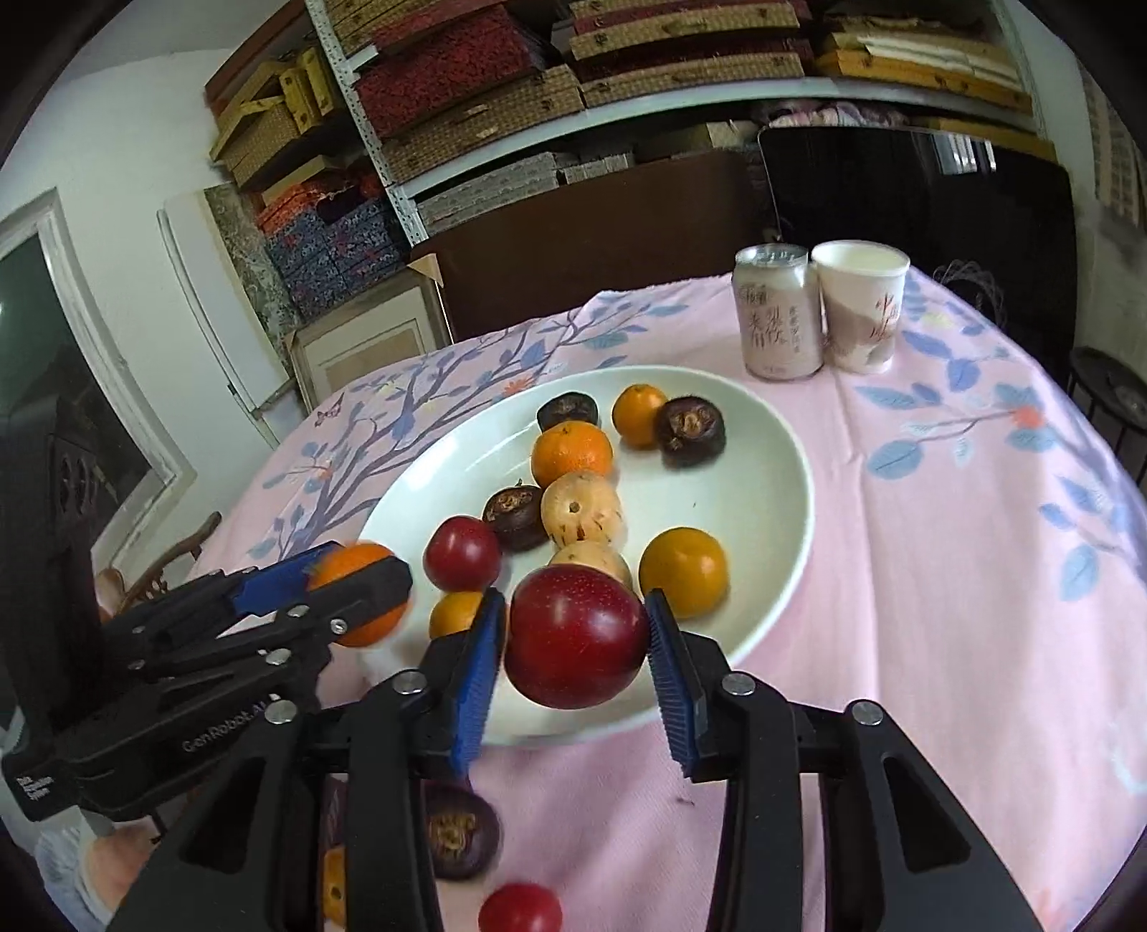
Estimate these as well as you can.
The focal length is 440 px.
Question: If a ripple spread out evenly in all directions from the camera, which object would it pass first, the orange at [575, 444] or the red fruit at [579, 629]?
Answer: the red fruit

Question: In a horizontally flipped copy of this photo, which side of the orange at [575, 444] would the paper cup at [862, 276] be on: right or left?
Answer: left

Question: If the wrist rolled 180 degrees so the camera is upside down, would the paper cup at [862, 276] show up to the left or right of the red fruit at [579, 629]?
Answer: left

